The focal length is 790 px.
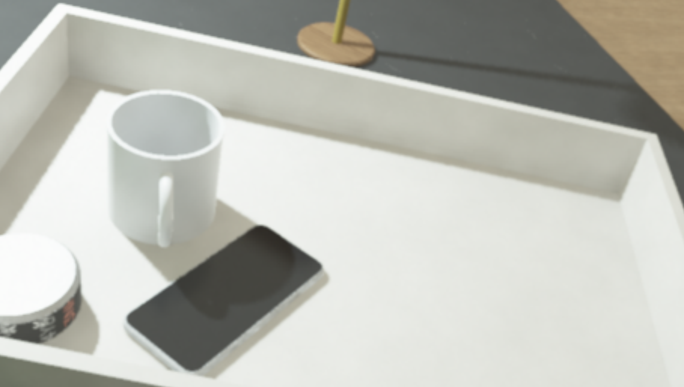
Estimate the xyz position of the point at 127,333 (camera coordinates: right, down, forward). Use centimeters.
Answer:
(-15.5, 10.1, 57.0)

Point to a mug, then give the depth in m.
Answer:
(155,175), 0.595 m

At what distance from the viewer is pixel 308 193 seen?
2.382ft

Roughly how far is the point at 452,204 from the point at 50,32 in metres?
0.406

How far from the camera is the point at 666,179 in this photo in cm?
72.3

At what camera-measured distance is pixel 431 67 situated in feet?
3.132

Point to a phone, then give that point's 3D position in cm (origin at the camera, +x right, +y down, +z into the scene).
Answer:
(222,300), at (-9.1, 8.1, 59.9)

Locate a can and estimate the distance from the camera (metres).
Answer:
[17, 288], 0.539 metres

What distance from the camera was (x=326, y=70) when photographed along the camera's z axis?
76.2 centimetres

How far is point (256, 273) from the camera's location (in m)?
0.627

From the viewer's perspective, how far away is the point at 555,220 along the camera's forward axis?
76.3cm

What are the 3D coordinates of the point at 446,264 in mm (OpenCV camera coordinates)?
(92, 62, 688)

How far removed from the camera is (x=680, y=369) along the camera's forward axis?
0.618 meters

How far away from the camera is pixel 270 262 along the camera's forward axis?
0.638m
